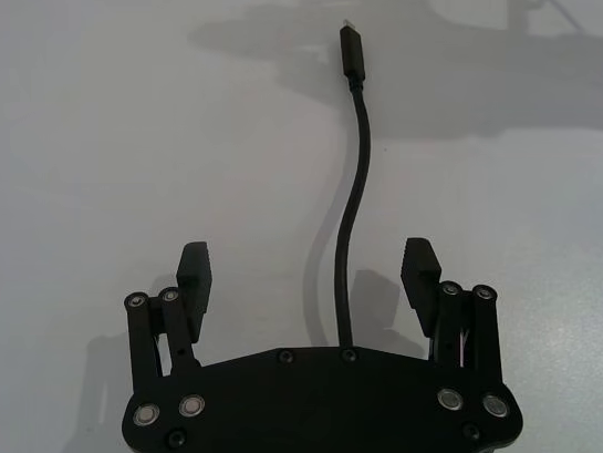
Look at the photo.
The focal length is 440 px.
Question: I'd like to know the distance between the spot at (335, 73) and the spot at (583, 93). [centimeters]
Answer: 13.4cm

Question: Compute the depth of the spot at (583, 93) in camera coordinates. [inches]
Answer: 9.3in

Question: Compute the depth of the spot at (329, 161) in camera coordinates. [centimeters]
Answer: 22.6cm

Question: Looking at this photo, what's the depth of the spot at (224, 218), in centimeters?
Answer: 21.5cm

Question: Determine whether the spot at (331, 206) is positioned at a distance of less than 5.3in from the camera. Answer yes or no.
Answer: no

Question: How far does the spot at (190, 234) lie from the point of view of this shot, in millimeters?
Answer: 213mm

